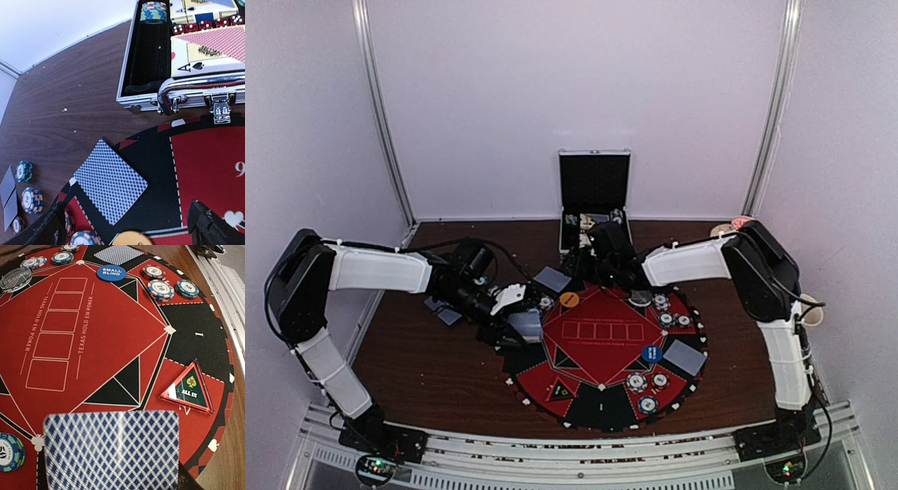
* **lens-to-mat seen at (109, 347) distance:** 19.7 cm
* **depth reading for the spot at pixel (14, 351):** 18.3 cm
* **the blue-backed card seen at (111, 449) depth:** 5.8 cm
